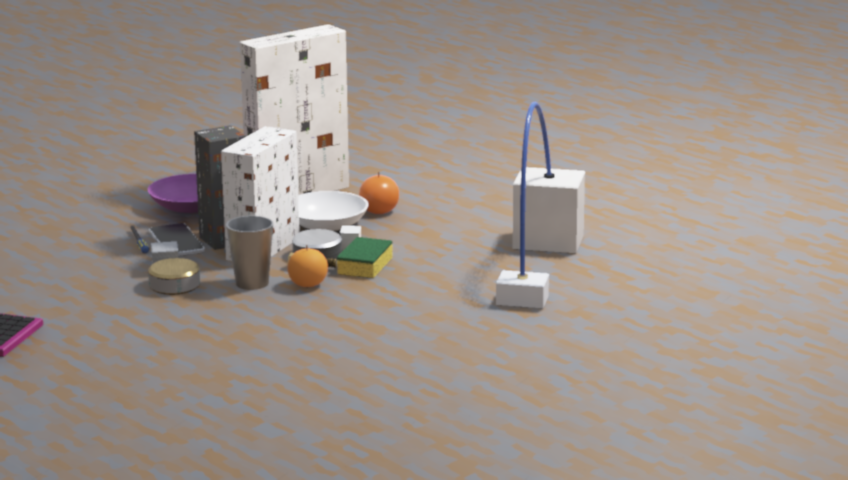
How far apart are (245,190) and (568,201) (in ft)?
1.814

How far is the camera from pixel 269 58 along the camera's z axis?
12.232 feet

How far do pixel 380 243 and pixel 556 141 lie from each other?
0.735 m

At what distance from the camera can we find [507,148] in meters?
4.130

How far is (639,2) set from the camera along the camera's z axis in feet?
17.085

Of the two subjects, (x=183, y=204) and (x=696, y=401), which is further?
(x=183, y=204)

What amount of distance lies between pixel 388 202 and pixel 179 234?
382mm

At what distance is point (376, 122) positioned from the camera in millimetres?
4297

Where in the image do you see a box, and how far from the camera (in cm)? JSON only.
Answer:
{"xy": [301, 99], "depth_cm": 379.6}

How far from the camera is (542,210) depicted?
3.569 meters

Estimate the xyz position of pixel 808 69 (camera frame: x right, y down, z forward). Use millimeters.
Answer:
(861, -382, 4635)

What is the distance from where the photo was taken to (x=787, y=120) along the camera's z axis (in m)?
4.286

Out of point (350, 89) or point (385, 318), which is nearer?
point (385, 318)

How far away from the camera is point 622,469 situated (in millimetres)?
2828

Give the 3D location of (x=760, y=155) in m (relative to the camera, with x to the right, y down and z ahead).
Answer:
(0.663, -0.166, 4.075)

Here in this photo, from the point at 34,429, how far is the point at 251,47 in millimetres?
1007

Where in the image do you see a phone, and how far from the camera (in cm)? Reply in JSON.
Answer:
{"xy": [179, 236], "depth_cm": 365.9}

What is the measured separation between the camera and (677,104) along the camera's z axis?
439.7cm

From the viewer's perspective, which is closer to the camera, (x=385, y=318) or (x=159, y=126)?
(x=385, y=318)
